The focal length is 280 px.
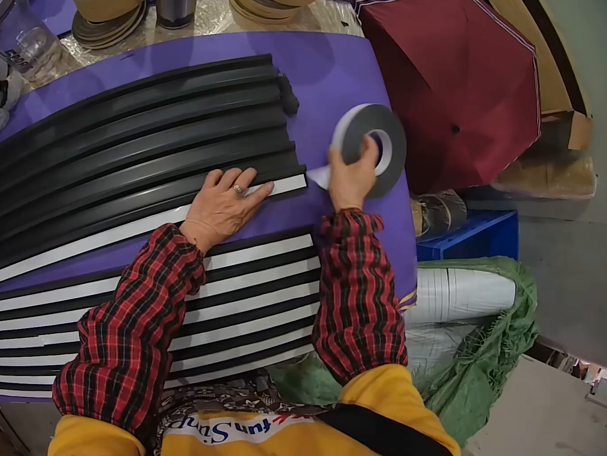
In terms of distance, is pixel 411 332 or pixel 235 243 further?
pixel 411 332

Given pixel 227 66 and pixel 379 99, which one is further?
pixel 379 99

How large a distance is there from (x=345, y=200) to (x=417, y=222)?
0.791m

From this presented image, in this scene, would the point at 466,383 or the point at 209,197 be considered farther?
the point at 466,383

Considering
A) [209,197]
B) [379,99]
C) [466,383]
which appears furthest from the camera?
[466,383]

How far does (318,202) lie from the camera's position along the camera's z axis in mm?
461

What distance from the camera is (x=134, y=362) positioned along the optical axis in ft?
0.628

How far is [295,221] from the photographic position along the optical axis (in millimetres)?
446

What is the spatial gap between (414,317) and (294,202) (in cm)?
57.0

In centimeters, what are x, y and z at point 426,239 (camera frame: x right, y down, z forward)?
(52.0, 4.7, 107.0)

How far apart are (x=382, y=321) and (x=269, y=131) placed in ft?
1.051

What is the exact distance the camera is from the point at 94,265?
0.324 meters

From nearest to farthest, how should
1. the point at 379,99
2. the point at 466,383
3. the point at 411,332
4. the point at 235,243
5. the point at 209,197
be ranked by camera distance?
the point at 209,197 < the point at 235,243 < the point at 379,99 < the point at 466,383 < the point at 411,332

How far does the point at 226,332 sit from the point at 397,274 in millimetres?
354

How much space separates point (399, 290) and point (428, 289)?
0.266m

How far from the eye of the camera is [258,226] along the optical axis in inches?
17.00

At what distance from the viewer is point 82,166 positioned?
0.310 m

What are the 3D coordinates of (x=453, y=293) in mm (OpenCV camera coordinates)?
(449, 189, 709)

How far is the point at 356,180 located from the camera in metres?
0.379

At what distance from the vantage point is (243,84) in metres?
0.381

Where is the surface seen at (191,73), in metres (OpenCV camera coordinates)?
(-0.166, -0.242, 0.350)

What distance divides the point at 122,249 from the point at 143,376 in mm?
231

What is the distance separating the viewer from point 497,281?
65.8cm
